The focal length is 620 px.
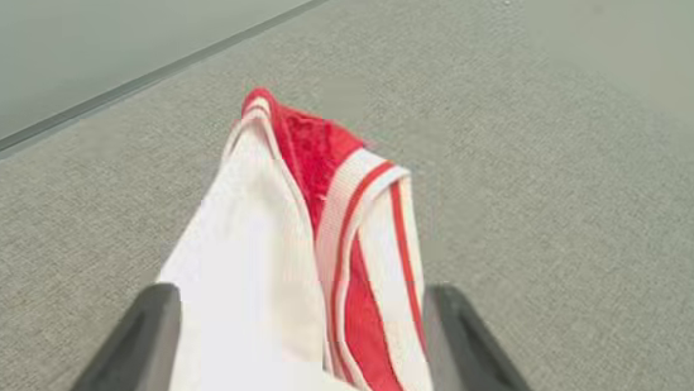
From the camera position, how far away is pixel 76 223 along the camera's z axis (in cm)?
27.5

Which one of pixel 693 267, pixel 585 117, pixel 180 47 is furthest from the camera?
pixel 180 47

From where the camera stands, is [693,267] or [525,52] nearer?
[693,267]

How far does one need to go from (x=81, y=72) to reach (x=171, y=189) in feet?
1.471

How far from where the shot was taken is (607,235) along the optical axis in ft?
1.214

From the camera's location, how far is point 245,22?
0.866 m

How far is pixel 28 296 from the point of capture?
0.241 meters

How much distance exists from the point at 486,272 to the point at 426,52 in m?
0.193

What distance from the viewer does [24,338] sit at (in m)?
0.227

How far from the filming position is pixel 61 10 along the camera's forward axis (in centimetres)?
60.5

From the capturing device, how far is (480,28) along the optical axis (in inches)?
19.70

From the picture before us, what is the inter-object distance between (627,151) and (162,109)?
1.007 ft

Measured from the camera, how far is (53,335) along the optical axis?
0.758 feet

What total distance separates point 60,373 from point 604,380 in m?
0.246

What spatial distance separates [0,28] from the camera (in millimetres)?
560

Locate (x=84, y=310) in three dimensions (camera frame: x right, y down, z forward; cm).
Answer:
(-10.9, 4.7, 24.2)

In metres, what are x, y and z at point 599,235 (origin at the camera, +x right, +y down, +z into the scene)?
(0.144, 0.024, 0.368)

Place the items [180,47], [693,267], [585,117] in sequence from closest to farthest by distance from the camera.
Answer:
[693,267] → [585,117] → [180,47]

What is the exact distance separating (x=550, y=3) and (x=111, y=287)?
1.448m

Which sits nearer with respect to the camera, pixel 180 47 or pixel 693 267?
pixel 693 267

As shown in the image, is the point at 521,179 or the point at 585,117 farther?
the point at 585,117

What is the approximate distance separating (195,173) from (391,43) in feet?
0.651

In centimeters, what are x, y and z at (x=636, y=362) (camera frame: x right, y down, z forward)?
(14.4, 8.3, 31.2)
